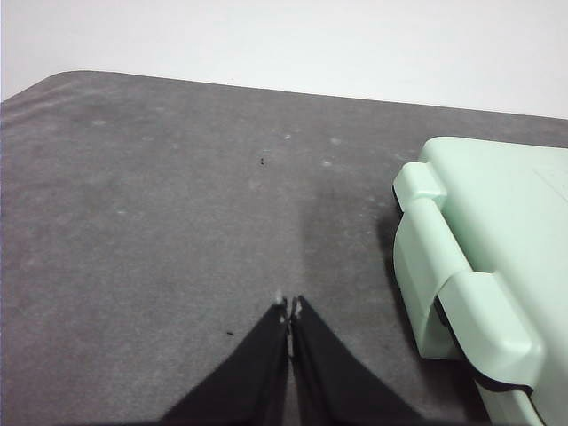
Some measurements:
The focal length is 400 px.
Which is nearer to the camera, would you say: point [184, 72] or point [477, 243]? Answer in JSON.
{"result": "point [477, 243]"}
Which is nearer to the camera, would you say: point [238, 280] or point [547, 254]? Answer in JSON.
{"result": "point [547, 254]"}
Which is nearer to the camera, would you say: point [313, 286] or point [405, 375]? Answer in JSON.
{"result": "point [405, 375]"}
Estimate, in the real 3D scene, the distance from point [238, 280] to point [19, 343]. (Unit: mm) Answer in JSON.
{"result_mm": 135}
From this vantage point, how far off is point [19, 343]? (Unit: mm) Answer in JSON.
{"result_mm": 232}
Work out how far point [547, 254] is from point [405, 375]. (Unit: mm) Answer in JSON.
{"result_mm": 104}
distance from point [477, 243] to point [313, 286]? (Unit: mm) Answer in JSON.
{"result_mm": 118}
